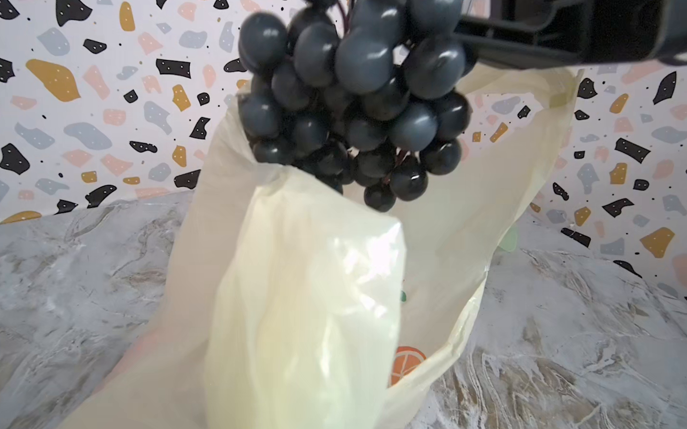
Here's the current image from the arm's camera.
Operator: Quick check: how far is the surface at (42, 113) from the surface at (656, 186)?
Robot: 40.5 inches
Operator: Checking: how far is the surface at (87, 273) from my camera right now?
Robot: 15.3 inches
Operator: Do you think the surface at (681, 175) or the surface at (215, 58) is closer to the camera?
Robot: The surface at (215, 58)
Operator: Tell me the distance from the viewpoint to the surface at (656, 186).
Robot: 25.2 inches
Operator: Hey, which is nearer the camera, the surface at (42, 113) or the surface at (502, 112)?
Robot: The surface at (42, 113)
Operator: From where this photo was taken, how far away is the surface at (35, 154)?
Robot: 17.4 inches
